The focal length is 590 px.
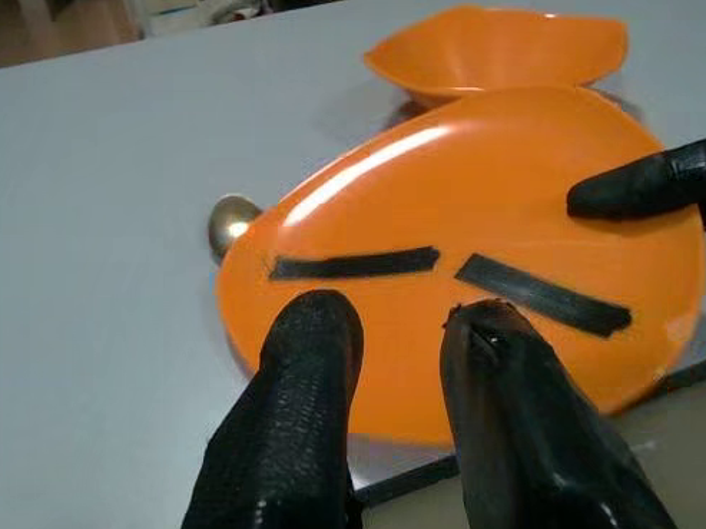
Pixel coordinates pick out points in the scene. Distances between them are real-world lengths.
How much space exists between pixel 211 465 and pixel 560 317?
0.219 meters

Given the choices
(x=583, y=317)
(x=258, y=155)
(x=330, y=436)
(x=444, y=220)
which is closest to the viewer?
(x=330, y=436)

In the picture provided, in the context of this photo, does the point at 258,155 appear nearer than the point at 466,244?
No

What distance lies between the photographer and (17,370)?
0.293 meters

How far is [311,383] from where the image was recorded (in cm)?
7.0

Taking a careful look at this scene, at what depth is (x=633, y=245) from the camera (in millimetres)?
264

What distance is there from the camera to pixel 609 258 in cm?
26.7

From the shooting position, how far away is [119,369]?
0.286 m

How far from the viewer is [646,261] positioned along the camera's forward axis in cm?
25.6

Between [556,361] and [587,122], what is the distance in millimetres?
284

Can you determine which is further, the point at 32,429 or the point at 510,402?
the point at 32,429

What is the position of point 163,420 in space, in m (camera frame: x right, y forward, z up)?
(-0.083, 0.260, -0.069)

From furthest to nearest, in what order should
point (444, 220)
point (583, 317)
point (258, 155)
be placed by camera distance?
point (258, 155), point (444, 220), point (583, 317)

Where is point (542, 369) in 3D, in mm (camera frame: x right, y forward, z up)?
(23, 71, -13)

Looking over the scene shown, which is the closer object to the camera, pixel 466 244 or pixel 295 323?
pixel 295 323

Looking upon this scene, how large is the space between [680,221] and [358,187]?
17.4 centimetres

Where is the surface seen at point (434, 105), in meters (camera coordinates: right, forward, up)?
(0.061, 0.432, 0.116)

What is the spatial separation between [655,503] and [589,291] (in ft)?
0.700

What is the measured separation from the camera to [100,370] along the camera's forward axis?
0.940 ft

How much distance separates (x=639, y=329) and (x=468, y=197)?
0.126 m

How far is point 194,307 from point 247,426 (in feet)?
0.836

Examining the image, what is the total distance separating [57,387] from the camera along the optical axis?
0.920 ft

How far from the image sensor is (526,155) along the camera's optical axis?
334 mm
